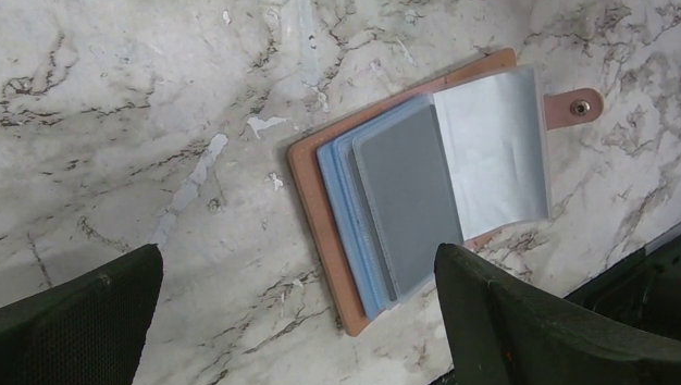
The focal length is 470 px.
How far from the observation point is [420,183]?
24.3 cm

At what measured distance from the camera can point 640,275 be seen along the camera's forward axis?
428mm

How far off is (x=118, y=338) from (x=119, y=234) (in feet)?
0.223

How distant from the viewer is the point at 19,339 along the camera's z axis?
0.247ft

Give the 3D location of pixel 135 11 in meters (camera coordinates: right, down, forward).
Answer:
(-0.073, -0.064, 0.163)

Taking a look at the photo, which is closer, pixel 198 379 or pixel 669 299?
pixel 198 379

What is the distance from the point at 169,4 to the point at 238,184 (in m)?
0.074

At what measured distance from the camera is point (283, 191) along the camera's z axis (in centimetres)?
21.0

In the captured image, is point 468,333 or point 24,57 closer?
point 468,333

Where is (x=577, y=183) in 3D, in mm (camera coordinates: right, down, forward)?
(177, -7, 358)

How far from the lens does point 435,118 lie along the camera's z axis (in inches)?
9.62

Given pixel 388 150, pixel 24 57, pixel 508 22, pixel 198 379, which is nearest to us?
pixel 24 57

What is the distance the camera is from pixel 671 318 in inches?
16.19

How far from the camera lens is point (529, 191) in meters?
0.278

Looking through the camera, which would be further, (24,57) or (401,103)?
(401,103)

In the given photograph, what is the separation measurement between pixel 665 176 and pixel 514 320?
0.448 meters

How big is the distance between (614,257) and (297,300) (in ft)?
1.047

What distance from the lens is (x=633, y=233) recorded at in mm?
429

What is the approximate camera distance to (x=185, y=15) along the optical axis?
174mm

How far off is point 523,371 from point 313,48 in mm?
161

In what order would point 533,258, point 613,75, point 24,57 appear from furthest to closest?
point 613,75
point 533,258
point 24,57

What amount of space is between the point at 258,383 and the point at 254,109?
0.126 m

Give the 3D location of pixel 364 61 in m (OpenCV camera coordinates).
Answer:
(0.011, -0.063, 0.226)
